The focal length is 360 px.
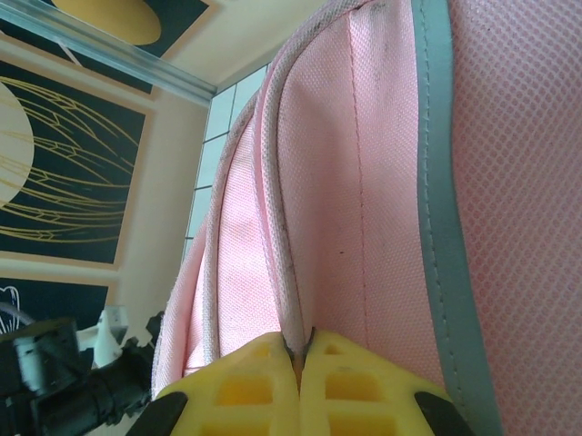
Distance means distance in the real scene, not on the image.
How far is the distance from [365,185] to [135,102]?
726 millimetres

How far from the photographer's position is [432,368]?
88mm

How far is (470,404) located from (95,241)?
713 millimetres

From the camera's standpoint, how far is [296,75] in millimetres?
109

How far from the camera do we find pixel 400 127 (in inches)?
4.18

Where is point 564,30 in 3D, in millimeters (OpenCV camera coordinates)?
(74, -52, 96)

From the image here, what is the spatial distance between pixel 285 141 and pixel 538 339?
0.268 ft

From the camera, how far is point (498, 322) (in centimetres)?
8.8

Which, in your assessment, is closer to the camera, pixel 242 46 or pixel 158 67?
pixel 242 46

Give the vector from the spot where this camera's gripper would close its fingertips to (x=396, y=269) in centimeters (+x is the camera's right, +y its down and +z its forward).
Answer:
(2.7, -2.1, 0.6)

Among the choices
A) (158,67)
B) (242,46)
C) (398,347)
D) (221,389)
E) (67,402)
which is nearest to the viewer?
(221,389)

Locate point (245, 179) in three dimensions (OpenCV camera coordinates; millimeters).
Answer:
(-15, -14, 122)

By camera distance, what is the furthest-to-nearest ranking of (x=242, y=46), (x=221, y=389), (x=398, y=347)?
1. (x=242, y=46)
2. (x=398, y=347)
3. (x=221, y=389)

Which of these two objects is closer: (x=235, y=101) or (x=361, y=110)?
(x=361, y=110)

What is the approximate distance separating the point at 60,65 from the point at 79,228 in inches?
11.50

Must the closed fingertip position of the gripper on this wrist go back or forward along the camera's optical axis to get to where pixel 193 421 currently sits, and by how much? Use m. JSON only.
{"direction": "back", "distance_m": 0.037}

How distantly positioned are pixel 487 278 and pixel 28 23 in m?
0.785

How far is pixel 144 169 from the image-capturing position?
0.721 m

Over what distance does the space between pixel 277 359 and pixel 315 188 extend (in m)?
0.051

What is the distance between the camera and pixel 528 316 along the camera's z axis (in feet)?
0.286

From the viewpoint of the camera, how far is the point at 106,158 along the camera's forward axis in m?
0.681

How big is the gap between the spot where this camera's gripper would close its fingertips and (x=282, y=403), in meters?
0.034

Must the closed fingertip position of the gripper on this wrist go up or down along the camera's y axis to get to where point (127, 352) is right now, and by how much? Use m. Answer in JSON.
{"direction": "down", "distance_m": 0.121}

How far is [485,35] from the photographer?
0.331 ft

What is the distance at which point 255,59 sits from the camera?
0.644 meters

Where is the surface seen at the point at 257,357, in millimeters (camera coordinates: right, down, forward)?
(-7, 29, 77)

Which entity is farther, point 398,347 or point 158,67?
point 158,67
